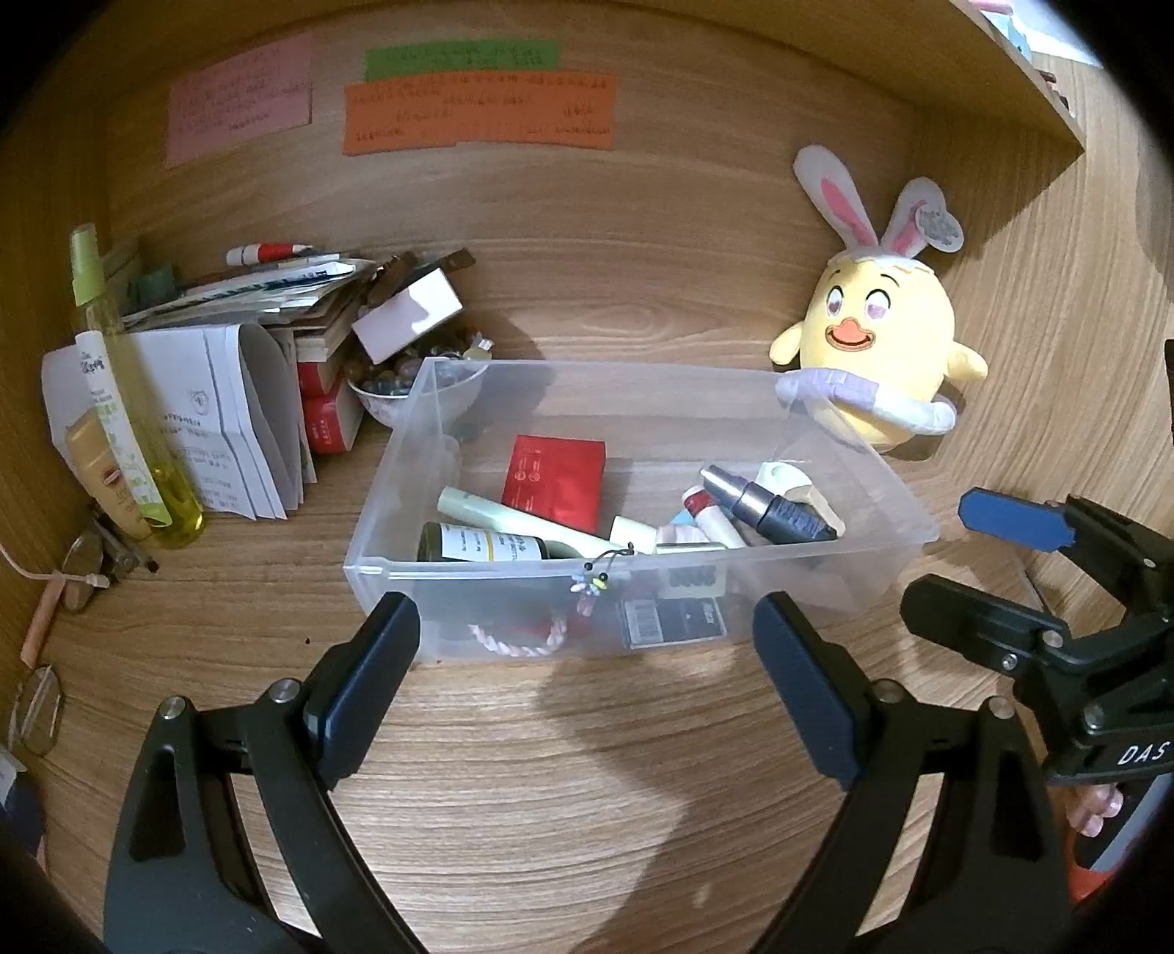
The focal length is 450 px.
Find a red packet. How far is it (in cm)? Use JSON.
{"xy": [556, 475], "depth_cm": 25.7}
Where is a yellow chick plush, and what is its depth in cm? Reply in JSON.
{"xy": [874, 343], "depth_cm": 29.3}
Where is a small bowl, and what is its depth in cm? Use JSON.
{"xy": [458, 395], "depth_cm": 27.2}
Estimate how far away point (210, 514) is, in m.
0.24
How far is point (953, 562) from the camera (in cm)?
25.4
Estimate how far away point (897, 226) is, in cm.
29.8
